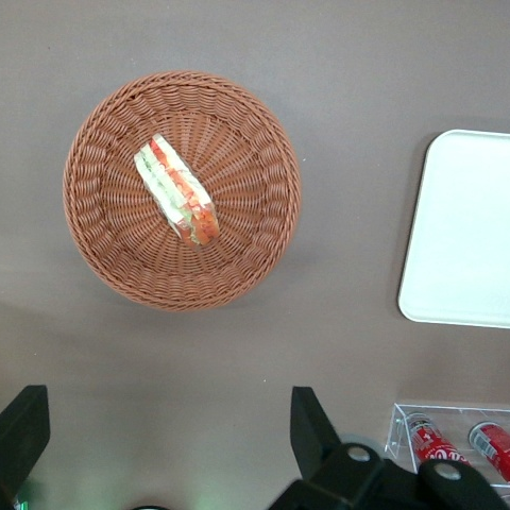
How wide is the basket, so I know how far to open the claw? 29 centimeters
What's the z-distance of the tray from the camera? 56 centimeters
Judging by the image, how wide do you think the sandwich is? 5 centimeters
